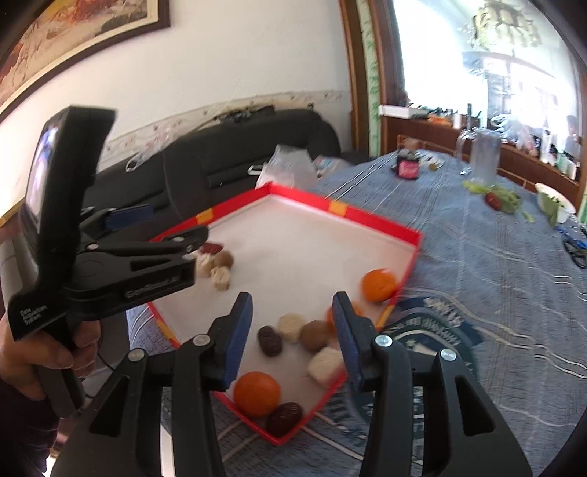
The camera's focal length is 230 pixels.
Looking through the camera, pixel (443, 81) is about 84.2 cm away.
Pixel (229, 102) has a depth from the camera of 110.4 cm.
Measured in 3D, the distance from pixel (342, 119) to pixel (229, 102) is 87.4 cm.
From where the picture was taken, pixel (254, 232) is about 29.9 cm away.
